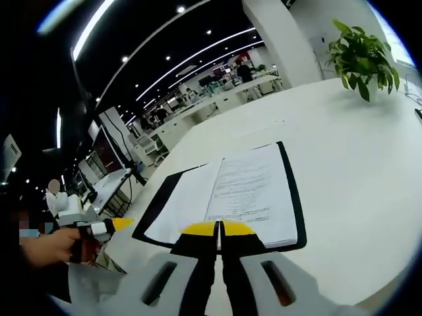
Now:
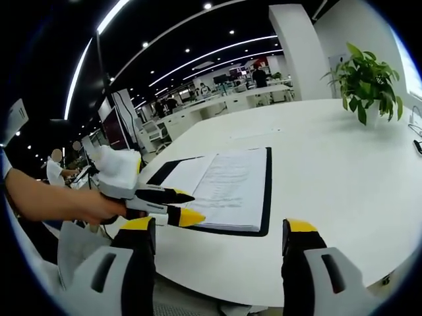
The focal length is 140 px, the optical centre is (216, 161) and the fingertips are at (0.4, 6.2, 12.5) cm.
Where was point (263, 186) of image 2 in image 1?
[288, 189]
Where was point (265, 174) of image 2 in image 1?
[285, 174]
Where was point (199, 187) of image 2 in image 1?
[212, 202]
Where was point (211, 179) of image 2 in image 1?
[224, 190]
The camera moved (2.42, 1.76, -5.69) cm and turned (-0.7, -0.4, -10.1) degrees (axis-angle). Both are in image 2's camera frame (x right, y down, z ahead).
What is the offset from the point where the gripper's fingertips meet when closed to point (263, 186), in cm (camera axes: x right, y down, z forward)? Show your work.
Same point in image 1: (288, 189)
Lens distortion: too large to triangulate
Depth ≈ 30.0 cm
Right of the camera ≈ 10.7 cm
Down from the camera ≈ 5.7 cm
From the fingertips = (right, down, depth) - fingertips = (10.7, 5.7, 30.0) - (0.4, 6.2, 12.5) = (10.3, -0.5, 17.5) cm
Between the fingers? no
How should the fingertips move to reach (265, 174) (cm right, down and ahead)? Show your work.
Same point in image 1: (285, 174)
Lens distortion: too large to triangulate
Depth ≈ 33.4 cm
Right of the camera ≈ 12.3 cm
Down from the camera ≈ 3.3 cm
From the fingertips = (right, down, depth) - fingertips = (12.3, 3.3, 33.4) - (0.4, 6.2, 12.5) = (11.9, -2.9, 20.9) cm
Between the fingers? no
